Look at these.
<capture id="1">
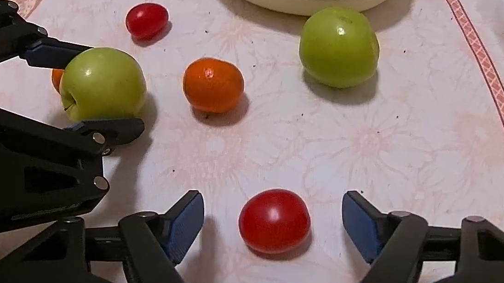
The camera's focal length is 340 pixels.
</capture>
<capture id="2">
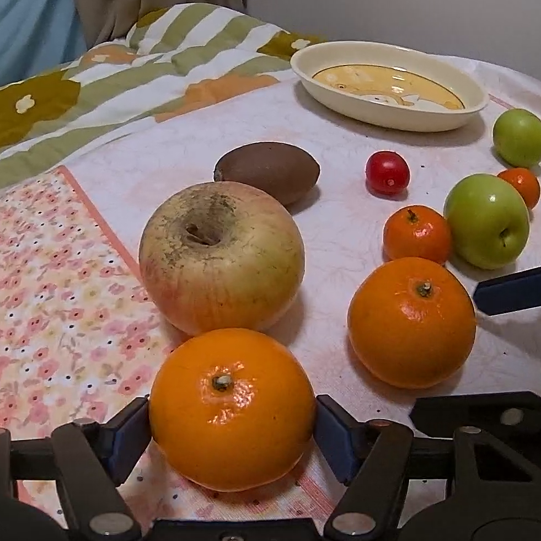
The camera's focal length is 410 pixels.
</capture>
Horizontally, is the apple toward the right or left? right
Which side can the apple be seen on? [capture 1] right
